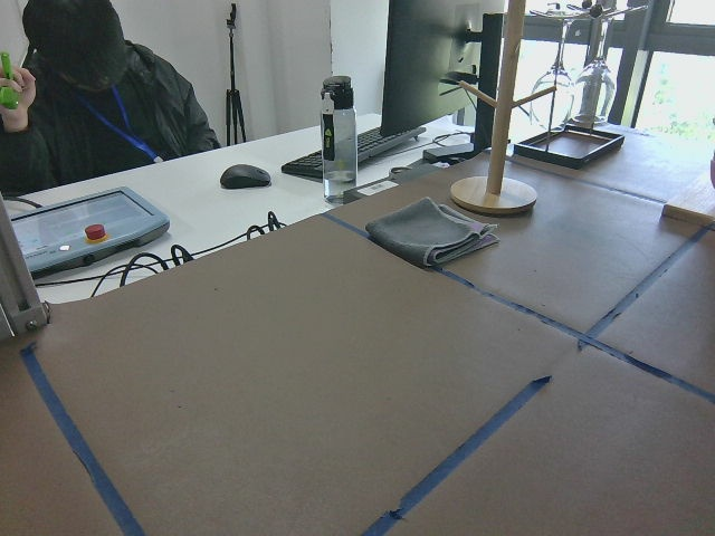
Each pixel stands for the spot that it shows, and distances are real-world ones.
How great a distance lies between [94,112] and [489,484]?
1.319 meters

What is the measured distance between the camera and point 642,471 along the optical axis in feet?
1.200

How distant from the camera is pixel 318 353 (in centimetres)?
48.5

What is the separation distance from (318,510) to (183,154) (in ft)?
4.307

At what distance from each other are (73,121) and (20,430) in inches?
43.43

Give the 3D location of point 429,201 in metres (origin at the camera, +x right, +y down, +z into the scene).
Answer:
(0.099, -0.097, 0.723)

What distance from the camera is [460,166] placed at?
92.2cm

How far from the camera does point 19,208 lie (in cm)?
101.5

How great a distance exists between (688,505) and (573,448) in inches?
3.03

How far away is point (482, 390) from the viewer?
43.9cm

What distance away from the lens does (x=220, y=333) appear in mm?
514

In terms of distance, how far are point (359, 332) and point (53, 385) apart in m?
0.277

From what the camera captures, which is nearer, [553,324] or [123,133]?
[553,324]

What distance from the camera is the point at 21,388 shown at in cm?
45.0

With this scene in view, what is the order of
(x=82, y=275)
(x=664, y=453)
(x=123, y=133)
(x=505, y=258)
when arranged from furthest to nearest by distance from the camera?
(x=123, y=133)
(x=82, y=275)
(x=505, y=258)
(x=664, y=453)

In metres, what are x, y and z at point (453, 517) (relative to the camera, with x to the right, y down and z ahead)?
(0.062, 0.161, 0.339)

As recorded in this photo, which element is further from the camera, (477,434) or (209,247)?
(209,247)

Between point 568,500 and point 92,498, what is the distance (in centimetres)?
32.3

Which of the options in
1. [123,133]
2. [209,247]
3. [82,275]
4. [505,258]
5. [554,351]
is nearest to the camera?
[554,351]

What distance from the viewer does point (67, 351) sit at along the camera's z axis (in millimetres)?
493

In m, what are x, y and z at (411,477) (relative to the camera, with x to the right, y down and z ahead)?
(0.038, 0.145, 0.365)

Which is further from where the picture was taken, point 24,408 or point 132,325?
point 132,325

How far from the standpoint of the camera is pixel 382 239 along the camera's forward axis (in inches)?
26.10
